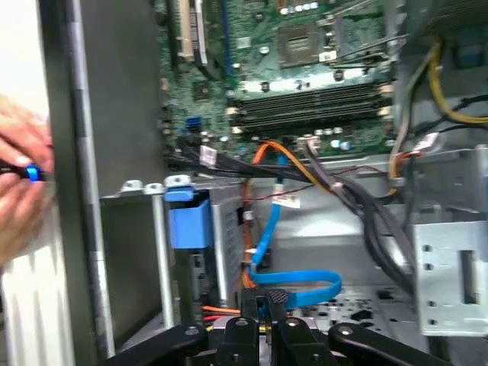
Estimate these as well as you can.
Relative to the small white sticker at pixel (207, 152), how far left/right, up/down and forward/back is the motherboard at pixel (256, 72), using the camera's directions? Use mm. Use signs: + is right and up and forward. (45, 94, 60)
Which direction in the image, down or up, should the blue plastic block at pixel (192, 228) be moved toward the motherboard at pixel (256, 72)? up
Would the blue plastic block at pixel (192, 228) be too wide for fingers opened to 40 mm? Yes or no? No.
